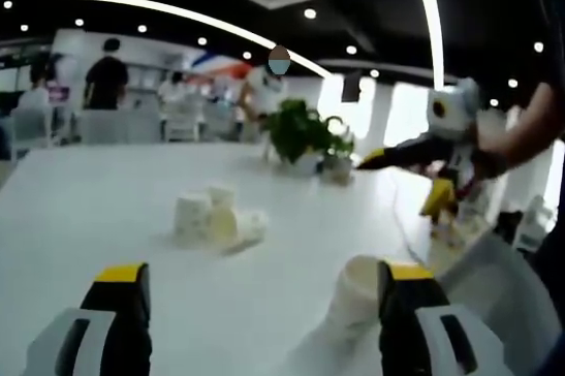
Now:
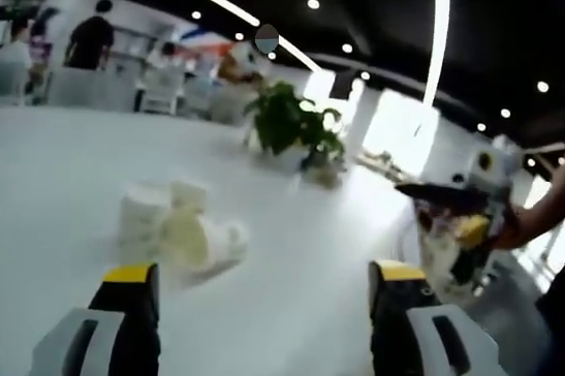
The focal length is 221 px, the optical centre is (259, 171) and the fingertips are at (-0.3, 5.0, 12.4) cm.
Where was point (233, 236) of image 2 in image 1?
[255, 219]
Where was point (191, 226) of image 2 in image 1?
[226, 214]
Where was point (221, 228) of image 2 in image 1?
[246, 215]
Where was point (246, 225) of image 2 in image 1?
[268, 214]
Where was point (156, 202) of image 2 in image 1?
[201, 198]
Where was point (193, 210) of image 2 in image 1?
[227, 205]
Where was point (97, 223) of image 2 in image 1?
[151, 225]
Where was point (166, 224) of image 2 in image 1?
[209, 214]
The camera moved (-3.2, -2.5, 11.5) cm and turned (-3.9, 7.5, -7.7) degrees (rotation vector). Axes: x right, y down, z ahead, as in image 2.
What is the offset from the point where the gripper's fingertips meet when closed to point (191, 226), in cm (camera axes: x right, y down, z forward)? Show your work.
Same point in image 1: (226, 214)
Lens distortion: too large to triangulate
Estimated depth ≈ 22.5 cm
Right of the camera ≈ -7.3 cm
Down from the camera ≈ 5.9 cm
Offset = (right, down, depth) - fingertips = (-7.3, 5.9, 22.5) - (-0.3, 5.0, 12.4) = (-7.0, 0.9, 10.1) cm
If I closed now, would that point be between the fingertips? no
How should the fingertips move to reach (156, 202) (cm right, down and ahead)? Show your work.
Same point in image 1: (201, 198)
Lens distortion: small
Corrected for the turn = (201, 198) rotated by (3.9, -7.5, 7.7) degrees = (167, 173)
Disparity in y = 173 - 202 = -29 px
Pixels from centre = 173 - 171 = 2 px
Depth = (focal length × move down - pixels from centre × move ahead) / disparity = (221 × (-2.5) - 2 × 11.5) / (-29) = (-552.5 - 23) / (-29) = -575.5 / (-29) = 19.8 cm
Right of the camera ≈ -10.1 cm
Down from the camera ≈ 3.1 cm
Offset = (right, down, depth) - fingertips = (-10.1, 3.1, 19.8) - (-0.3, 5.0, 12.4) = (-9.8, -1.9, 7.4) cm
If I closed now, would that point be between the fingertips? no
